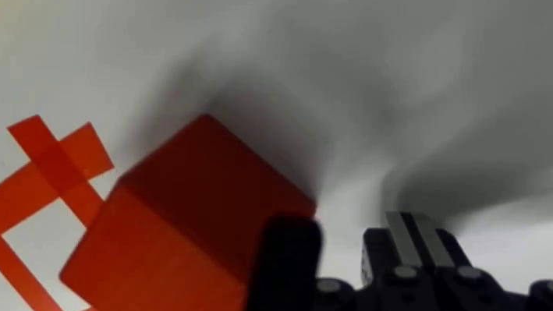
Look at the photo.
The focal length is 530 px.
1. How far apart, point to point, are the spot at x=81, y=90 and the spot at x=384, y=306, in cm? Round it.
14 centimeters
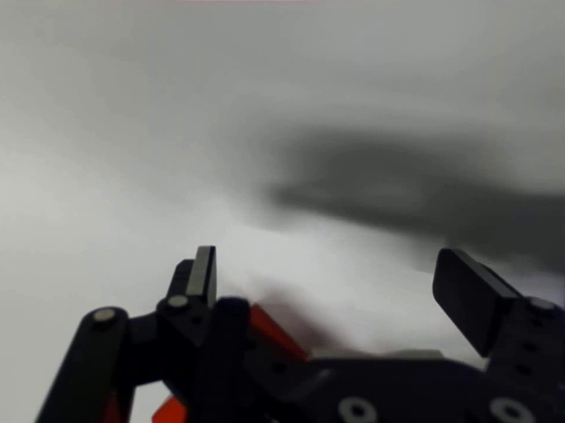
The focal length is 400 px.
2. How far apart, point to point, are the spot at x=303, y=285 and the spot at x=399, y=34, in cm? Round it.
11 centimeters
